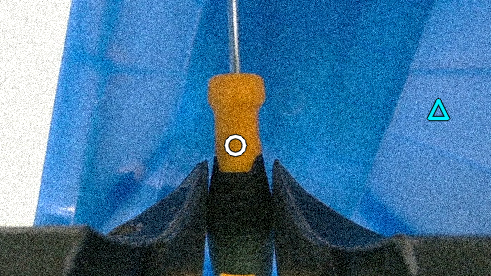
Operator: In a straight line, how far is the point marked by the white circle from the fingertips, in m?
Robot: Measured from the fingertips, the point marked by the white circle is 0.025 metres away.
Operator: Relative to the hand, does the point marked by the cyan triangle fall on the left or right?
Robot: The side of the gripper that the point marked by the cyan triangle is on is the right.
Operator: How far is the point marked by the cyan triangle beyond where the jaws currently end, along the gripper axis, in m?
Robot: The along-axis distance from the fingertips to the point marked by the cyan triangle works out to 0.025 metres.
